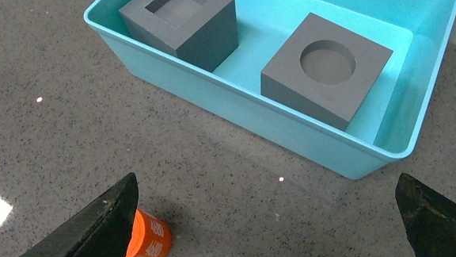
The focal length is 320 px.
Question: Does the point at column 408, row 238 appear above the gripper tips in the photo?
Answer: no

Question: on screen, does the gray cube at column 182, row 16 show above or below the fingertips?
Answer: above

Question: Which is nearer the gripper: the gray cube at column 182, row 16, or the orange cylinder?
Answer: orange cylinder

